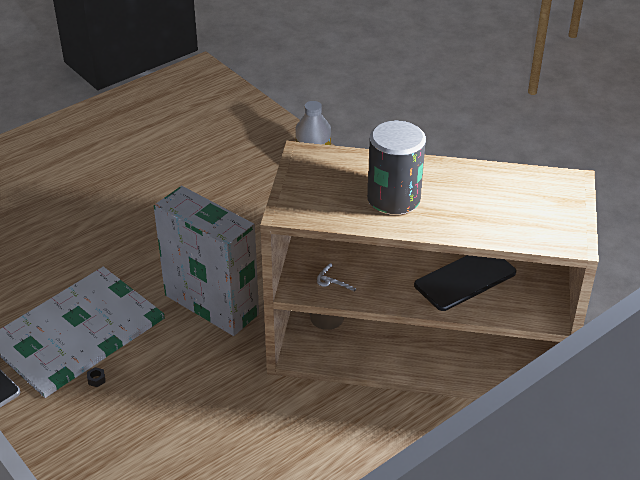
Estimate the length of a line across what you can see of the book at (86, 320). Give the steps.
True size ≈ 23.2 cm
Endpoints: (14, 368), (134, 290)
Size in pixels = √((134 − 14)² + (368 − 290)²) = 143 px
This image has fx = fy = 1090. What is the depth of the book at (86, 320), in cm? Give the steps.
Distance = focal length × true size / size in pixels = 1090 × 23.2 / 143 = 176.8 cm
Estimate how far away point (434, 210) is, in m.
1.490
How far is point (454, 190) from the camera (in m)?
1.522
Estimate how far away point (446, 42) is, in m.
3.560
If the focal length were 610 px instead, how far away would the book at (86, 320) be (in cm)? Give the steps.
Distance = focal length × true size / size in pixels = 610 × 23.2 / 143 = 99.0 cm
